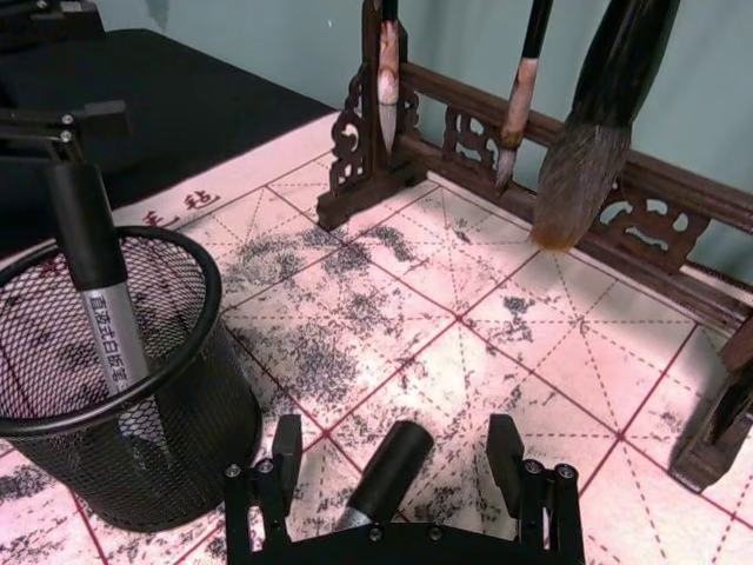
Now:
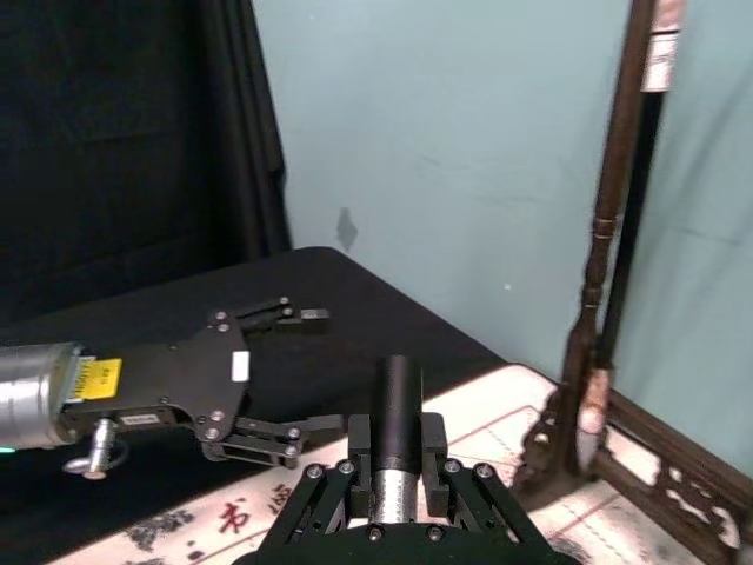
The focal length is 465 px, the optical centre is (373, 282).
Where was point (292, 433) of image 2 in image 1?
[65, 120]
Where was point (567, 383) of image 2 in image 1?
[366, 63]
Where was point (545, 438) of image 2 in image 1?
[354, 130]
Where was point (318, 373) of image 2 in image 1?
[137, 140]
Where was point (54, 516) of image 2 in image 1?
out of view
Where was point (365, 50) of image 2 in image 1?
out of view
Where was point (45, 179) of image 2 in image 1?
out of view
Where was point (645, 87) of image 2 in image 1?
out of view
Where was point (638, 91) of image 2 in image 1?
out of view
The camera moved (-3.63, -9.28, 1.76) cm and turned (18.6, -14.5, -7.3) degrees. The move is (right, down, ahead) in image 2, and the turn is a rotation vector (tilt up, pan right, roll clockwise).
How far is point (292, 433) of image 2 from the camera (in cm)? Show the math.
Match in image 1: (65, 120)
Lens distortion: small
Without the rotation = (65, 120) rotated by (-18.6, 14.5, 7.3) degrees = (235, 262)
Parallax in y = 262 - 433 = -171 px
Pixels from centre = 262 - 282 = -20 px
Depth = (focal length * move down - pixels from centre * move ahead) / parallax = (465 * (-9.28) - (-20) * 1.76) / (-171) = (-4315.2 - (-35.2)) / (-171) = -4280 / (-171) = 25.0 cm
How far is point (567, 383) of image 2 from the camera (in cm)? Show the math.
Match in image 1: (366, 63)
Lens distortion: small
Without the rotation = (366, 63) rotated by (-18.6, 14.5, 7.3) degrees = (499, 232)
Parallax in y = 232 - 383 = -151 px
Pixels from centre = 232 - 282 = -50 px
Depth = (focal length * move down - pixels from centre * move ahead) / parallax = (465 * (-9.28) - (-50) * 1.76) / (-151) = (-4315.2 - (-88)) / (-151) = -4227.2 / (-151) = 28.0 cm
